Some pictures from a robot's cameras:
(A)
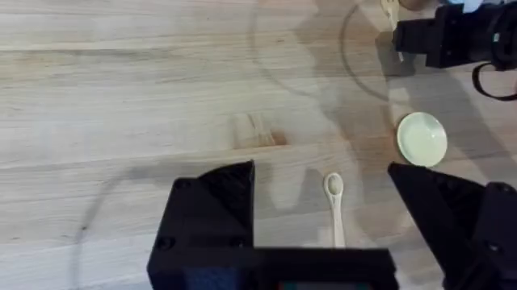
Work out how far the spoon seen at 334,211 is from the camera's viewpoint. about 39.0 centimetres
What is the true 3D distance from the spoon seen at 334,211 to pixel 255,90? about 19.4 centimetres
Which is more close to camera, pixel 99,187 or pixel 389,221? pixel 99,187
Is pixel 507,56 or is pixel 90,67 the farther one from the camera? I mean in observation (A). pixel 90,67
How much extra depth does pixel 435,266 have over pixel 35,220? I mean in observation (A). about 8.7 centimetres
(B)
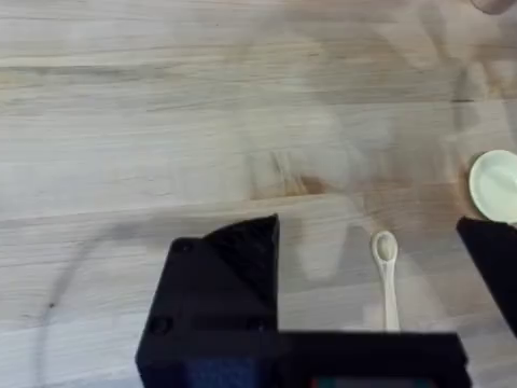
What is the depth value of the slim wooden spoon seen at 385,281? about 38.2 centimetres
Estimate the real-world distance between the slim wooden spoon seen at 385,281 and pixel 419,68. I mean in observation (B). about 23.6 centimetres
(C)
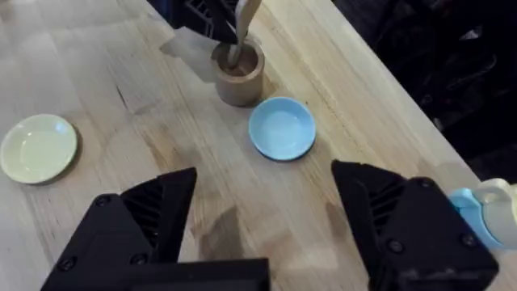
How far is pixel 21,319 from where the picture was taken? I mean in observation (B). about 33.7 centimetres
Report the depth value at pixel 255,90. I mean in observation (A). about 39.5 centimetres
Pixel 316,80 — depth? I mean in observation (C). about 38.2 centimetres
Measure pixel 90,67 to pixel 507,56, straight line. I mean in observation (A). about 45.6 centimetres
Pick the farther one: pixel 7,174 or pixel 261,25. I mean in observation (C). pixel 261,25
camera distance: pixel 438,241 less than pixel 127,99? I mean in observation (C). yes
